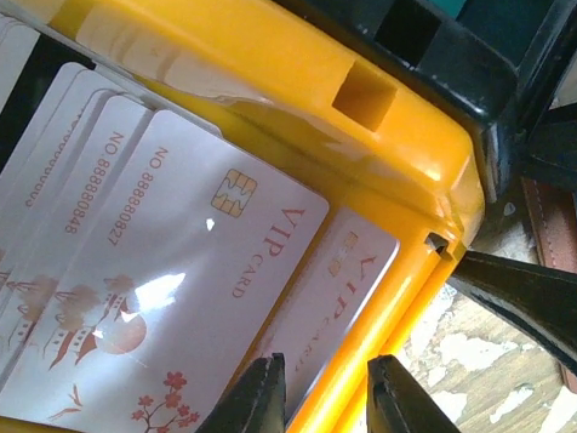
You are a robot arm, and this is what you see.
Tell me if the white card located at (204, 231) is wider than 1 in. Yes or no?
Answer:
yes
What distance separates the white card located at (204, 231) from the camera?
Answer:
11.8 cm
